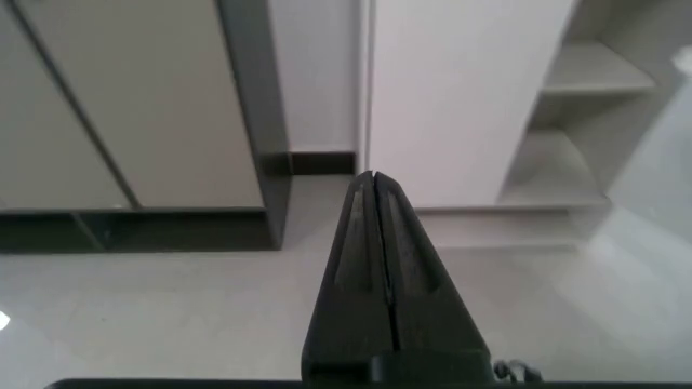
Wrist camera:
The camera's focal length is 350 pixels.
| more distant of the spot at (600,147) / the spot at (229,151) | spot at (600,147) |
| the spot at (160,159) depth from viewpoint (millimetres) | 560 |
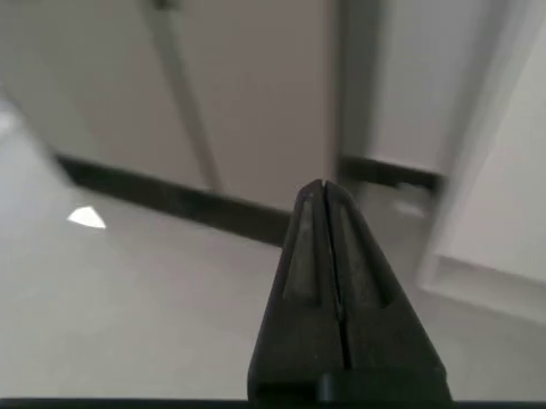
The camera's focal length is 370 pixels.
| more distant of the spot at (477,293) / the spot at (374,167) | spot at (374,167) |
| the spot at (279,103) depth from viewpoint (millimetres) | 489 |
